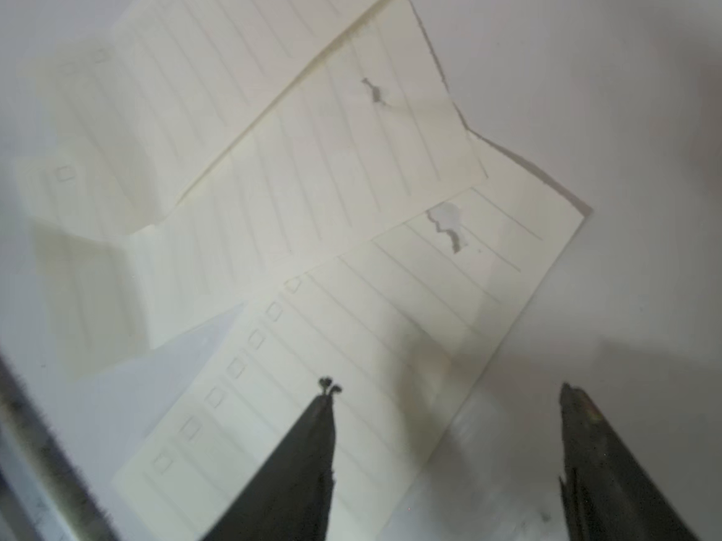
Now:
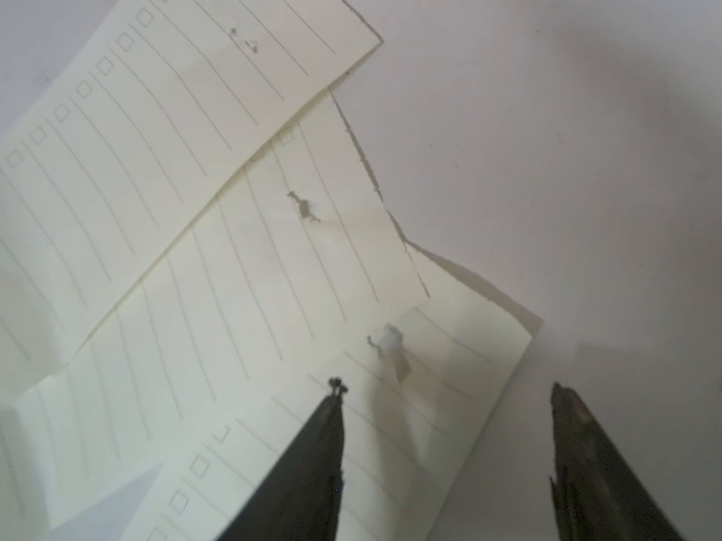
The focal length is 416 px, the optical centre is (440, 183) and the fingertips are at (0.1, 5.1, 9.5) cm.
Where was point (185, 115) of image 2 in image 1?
[273, 5]
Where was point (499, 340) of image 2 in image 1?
[551, 221]
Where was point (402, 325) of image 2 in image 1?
[460, 203]
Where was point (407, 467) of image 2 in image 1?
[458, 326]
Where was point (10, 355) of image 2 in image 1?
[121, 203]
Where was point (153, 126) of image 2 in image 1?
[244, 15]
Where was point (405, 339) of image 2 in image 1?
[462, 215]
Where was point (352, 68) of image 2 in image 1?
out of view
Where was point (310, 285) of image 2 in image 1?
[378, 162]
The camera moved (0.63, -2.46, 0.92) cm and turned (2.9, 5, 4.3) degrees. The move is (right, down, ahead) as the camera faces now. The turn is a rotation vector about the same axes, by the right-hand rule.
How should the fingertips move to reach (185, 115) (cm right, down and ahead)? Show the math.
Match in image 1: (273, 5)
Lens distortion: small, but non-square pixels can throw off triangulation
Depth ≈ 12.9 cm
Right of the camera = (x − centre x) × depth ÷ focal length = (185 − 440) × 12.9 ÷ 416 = -7.9 cm
Down from the camera = (y − centre y) × depth ÷ focal length = (115 − 183) × 12.9 ÷ 416 = -2.1 cm
From the fingertips = (right, down, depth) − fingertips = (-7.9, -2.1, 12.9) − (0.1, 5.1, 9.5) = (-8.0, -7.2, 3.4) cm
Between the fingers? no
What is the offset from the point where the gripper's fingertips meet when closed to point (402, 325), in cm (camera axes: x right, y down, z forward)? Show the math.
Match in image 1: (460, 203)
Lens distortion: small
Without the rotation = (460, 203) rotated by (-2.9, -5, -4.3) degrees = (426, 224)
Shift in y = 224 − 325 = -101 px
Pixels from centre = 224 − 183 = 41 px
Depth = (focal length × move down − pixels from centre × move ahead) ÷ shift = (416 × (-2.46) − 41 × 0.92) ÷ (-101) = (-1023.36 − 37.72) ÷ (-101) = -1061.08 ÷ (-101) = 10.5 cm
Right of the camera ≈ -1.0 cm
Down from the camera ≈ 3.4 cm
From the fingertips = (right, down, depth) − fingertips = (-1.0, 3.4, 10.5) − (0.1, 5.1, 9.5) = (-1.1, -1.7, 1.0) cm
Between the fingers? no
